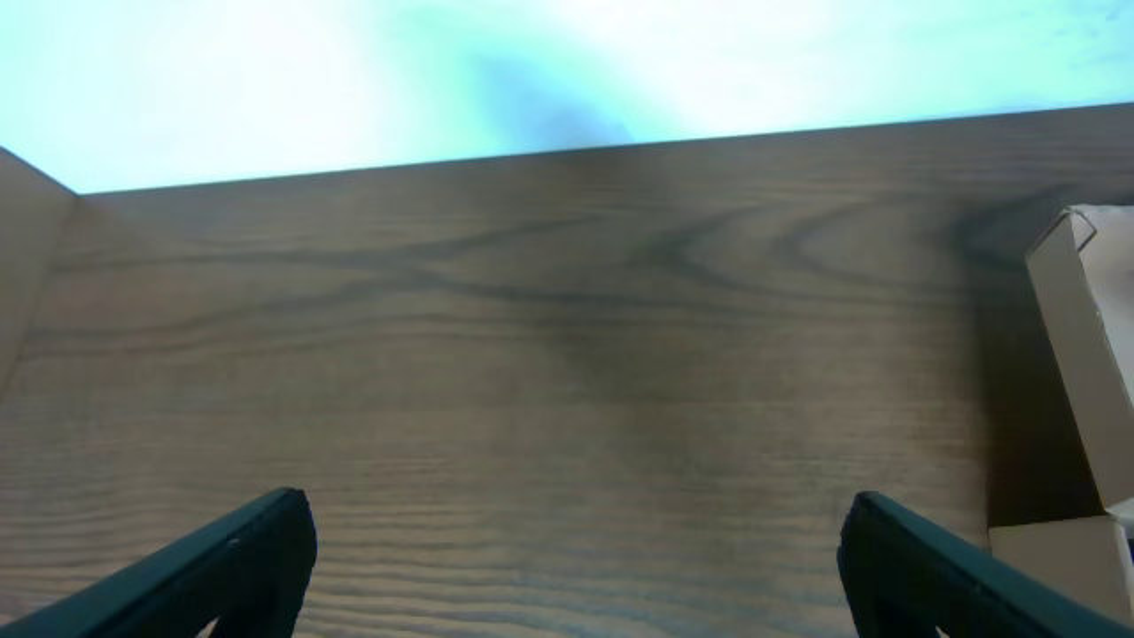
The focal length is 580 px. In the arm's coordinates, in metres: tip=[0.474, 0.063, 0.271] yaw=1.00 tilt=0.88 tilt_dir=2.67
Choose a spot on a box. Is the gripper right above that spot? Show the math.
Box: at (1083, 337)
Going straight down, the gripper lands at: (620, 561)
Gap right in the image ≈ 0.219 m
Gap up in the image ≈ 0.093 m
Image right, in the arm's axes = (cos(yaw), sin(yaw)) = (cos(1.00), sin(1.00)) = (0.540, 0.841)
Image up, in the arm's axes = (-sin(yaw), cos(yaw)) = (-0.841, 0.540)
Move = gap right · image right + gap up · image up = 0.219 · (0.540, 0.841) + 0.093 · (-0.841, 0.540) = (0.040, 0.234) m
Goal = tip + move = (0.474, 0.063) + (0.040, 0.234) = (0.514, 0.297) m
Length of the move = √(0.040² + 0.234²) = 0.237 m
Lined up (within 0.02 m)? 0.237 ≥ 0.02, so no
